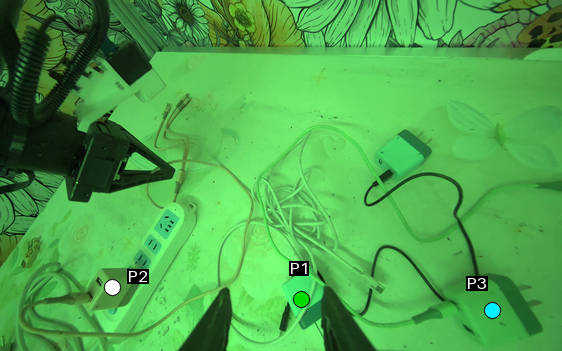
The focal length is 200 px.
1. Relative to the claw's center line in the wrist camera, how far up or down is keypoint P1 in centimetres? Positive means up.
-10.5
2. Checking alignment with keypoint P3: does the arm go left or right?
right
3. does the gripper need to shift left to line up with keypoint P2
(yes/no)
Yes
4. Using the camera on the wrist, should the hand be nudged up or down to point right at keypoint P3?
down
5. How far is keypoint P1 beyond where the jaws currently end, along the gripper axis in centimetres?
7.2
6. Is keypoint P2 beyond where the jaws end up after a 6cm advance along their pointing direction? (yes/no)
Yes
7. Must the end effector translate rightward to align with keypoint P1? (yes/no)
Yes
